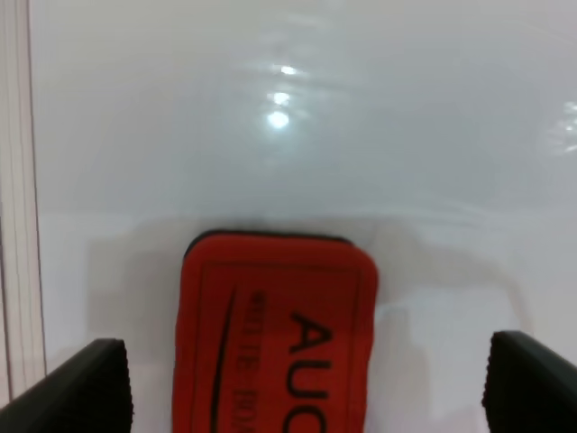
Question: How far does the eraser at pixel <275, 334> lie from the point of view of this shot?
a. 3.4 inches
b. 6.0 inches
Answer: b

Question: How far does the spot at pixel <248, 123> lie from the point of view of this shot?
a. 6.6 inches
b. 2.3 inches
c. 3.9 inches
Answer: a

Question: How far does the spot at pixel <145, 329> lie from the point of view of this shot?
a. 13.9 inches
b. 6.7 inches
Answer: b

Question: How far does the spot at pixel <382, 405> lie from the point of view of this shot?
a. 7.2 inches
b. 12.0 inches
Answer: a

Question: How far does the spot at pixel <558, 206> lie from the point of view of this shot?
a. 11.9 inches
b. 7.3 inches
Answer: b

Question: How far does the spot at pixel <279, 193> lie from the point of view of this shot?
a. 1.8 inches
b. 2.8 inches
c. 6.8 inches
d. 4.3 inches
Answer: c

